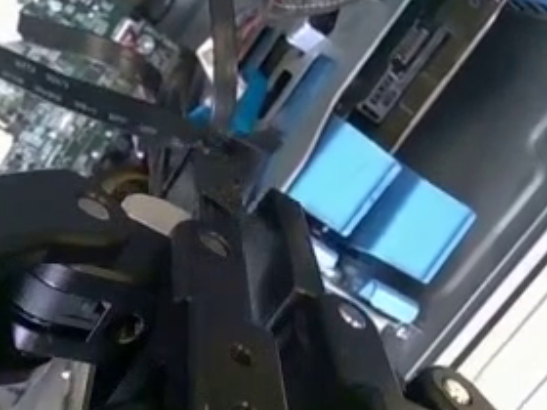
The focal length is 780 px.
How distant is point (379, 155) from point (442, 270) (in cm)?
5.7

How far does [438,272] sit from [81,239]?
0.172 metres

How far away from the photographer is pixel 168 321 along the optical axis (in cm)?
9.8

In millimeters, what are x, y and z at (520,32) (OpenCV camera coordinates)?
(90, -63, 294)

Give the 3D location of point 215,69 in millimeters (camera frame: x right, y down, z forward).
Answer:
(-17, -40, 232)

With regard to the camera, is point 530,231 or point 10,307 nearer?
point 10,307

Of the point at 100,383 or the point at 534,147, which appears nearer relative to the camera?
the point at 100,383

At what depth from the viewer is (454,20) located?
0.699 ft

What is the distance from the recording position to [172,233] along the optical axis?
0.386ft

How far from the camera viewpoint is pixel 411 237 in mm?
227

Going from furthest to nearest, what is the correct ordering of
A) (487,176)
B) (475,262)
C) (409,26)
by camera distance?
(487,176), (475,262), (409,26)

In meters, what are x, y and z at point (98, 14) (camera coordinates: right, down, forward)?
(-0.072, -0.078, 0.316)

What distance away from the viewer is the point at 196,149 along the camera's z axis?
155 mm

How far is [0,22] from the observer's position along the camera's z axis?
20.5cm

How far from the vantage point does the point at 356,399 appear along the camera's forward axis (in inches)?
3.93

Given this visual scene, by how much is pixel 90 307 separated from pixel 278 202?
5.5cm

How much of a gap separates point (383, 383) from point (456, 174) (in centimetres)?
18.0

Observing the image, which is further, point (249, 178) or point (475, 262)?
point (475, 262)

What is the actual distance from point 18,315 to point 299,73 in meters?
0.174

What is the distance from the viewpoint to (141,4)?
0.321 metres

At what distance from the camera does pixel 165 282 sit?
10.7 centimetres

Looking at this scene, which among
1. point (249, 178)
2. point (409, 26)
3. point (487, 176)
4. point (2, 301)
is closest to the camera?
point (2, 301)

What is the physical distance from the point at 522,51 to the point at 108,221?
0.218 m
